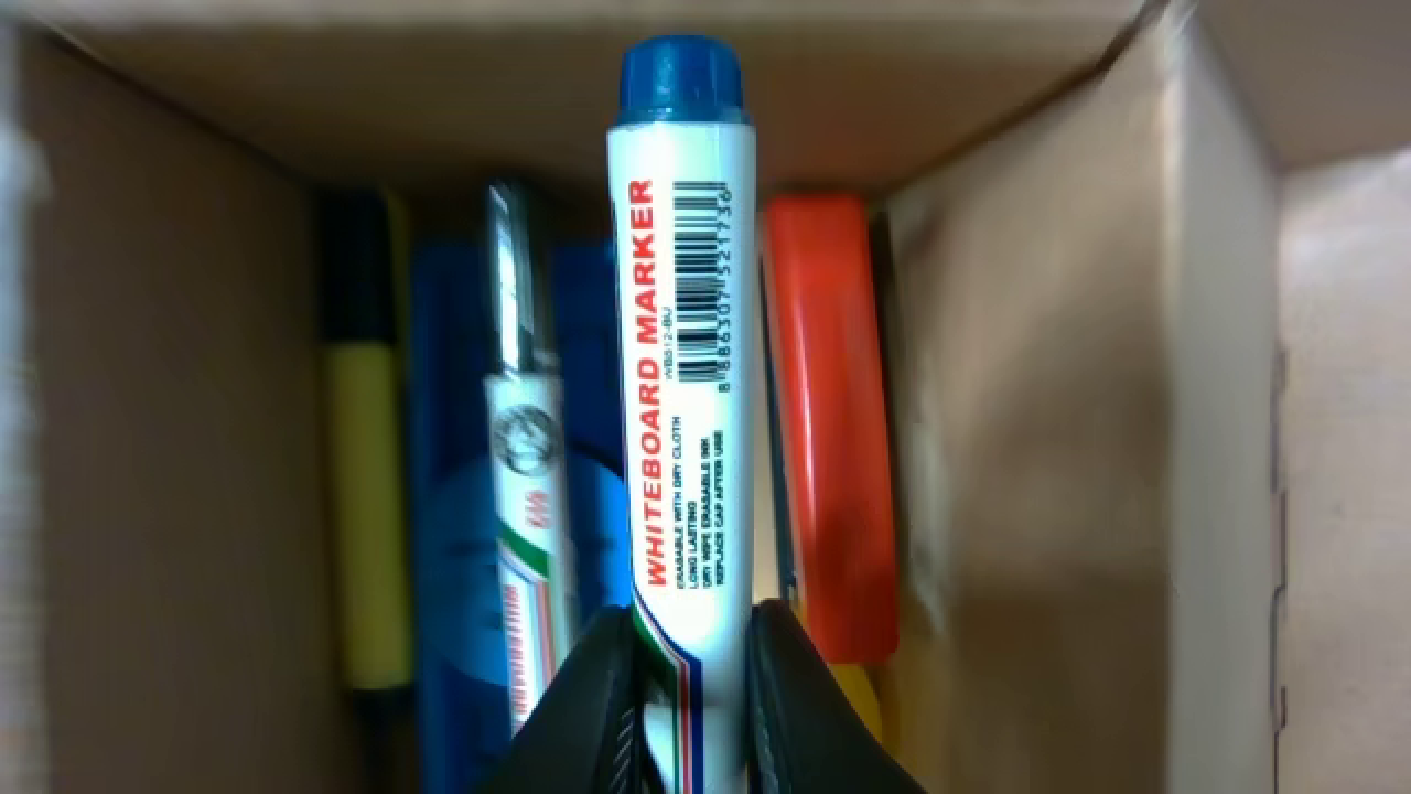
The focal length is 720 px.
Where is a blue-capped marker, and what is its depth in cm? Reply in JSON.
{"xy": [684, 133], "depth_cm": 6.8}
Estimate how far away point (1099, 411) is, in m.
0.106
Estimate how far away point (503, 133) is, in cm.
11.7
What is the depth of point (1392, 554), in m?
0.178
